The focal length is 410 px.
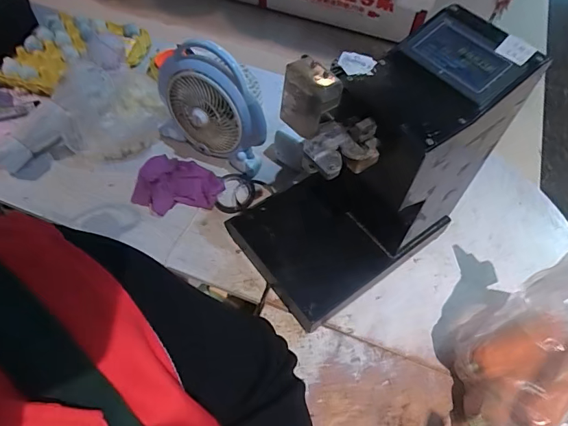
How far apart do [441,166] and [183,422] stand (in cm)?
42.7

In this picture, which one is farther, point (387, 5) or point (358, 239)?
point (387, 5)

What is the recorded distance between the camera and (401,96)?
0.540 metres

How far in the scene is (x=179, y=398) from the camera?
0.869 feet

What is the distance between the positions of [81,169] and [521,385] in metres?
0.914

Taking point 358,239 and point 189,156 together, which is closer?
point 358,239

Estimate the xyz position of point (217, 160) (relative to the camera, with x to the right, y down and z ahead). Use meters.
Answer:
(-0.153, -0.120, 0.949)

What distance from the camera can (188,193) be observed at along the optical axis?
0.876 metres

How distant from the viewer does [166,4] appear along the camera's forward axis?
8.264 feet

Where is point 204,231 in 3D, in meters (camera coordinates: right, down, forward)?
(-0.163, 0.037, 0.844)

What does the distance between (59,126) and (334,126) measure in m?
0.647

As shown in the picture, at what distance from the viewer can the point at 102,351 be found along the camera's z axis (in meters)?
0.222

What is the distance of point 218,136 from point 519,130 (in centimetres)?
166.4

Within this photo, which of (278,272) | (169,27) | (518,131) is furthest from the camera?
(169,27)

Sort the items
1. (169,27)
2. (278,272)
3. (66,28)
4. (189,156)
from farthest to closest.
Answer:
(169,27) > (66,28) > (189,156) > (278,272)

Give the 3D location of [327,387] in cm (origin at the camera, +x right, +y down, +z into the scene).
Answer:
(7.2, 28.7, 68.5)

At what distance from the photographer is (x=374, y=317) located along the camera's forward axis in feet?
2.480

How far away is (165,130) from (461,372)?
77.6cm

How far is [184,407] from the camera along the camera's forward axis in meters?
0.270

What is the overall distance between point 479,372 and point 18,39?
4.265 feet

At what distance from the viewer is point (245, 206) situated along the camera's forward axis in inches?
34.47

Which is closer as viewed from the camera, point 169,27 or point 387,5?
point 387,5

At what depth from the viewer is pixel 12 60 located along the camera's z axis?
1.026 metres
